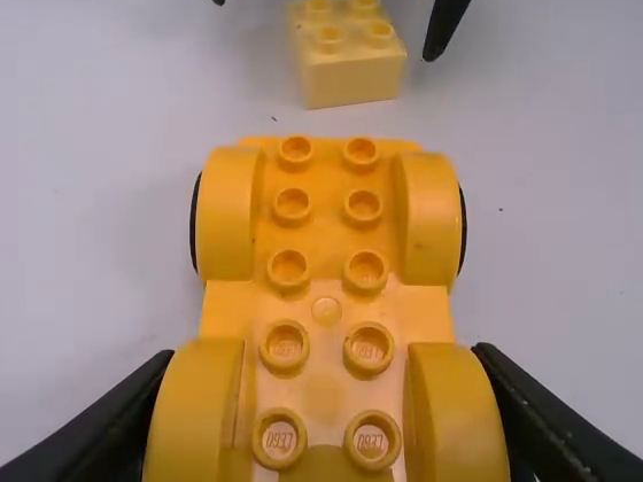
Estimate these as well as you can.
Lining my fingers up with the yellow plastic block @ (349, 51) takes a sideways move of 0.8 cm right.
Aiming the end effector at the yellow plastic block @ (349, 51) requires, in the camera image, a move up.
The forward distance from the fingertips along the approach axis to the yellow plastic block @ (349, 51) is 7.6 cm.
